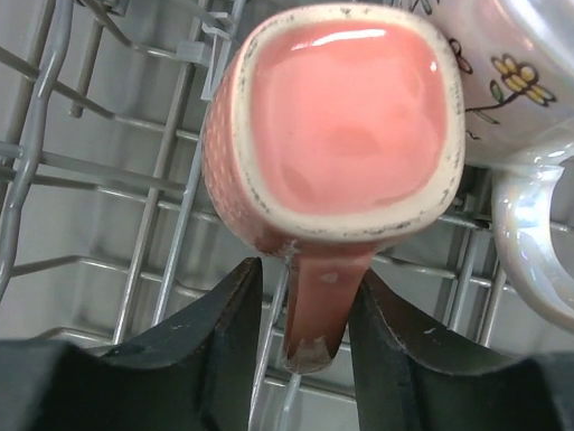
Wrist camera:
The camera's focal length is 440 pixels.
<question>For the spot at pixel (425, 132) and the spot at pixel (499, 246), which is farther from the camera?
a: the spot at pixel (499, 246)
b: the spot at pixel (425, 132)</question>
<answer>a</answer>
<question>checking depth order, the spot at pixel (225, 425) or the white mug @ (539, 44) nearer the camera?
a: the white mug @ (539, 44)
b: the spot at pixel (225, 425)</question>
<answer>a</answer>
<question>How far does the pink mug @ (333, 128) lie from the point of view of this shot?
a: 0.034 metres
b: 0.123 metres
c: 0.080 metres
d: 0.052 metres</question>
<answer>c</answer>
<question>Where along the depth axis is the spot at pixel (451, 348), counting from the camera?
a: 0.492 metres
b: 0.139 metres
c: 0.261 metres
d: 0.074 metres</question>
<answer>d</answer>
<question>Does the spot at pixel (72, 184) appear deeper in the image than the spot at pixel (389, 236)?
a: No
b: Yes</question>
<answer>b</answer>
